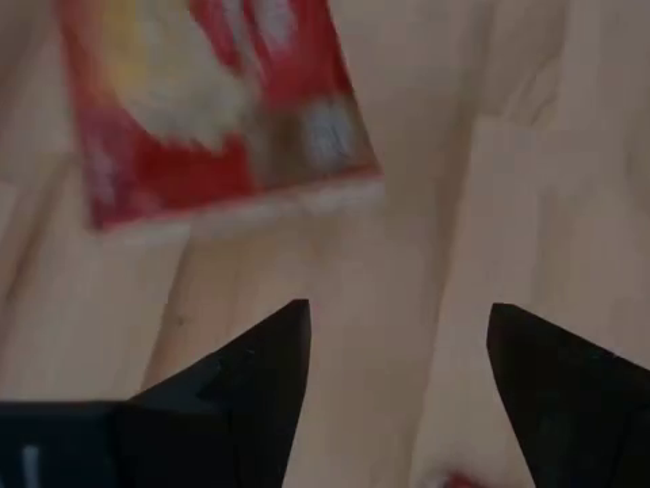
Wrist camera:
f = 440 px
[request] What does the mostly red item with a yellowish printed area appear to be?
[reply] A printed package.
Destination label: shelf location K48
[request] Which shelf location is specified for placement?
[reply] K48
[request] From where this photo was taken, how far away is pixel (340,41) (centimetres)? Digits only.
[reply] 26.3
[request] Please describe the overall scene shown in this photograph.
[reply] The photograph looks down at a light wooden surface, with the two dark jaws of a gripper entering from the bottom. A blurred red package with yellowish printing lies towards the upper left, and a small part of something red is visible at the bottom edge. The scene is rather dim.
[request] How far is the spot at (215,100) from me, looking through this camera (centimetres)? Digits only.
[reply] 23.7
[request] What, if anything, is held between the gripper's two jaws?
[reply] Nothing.
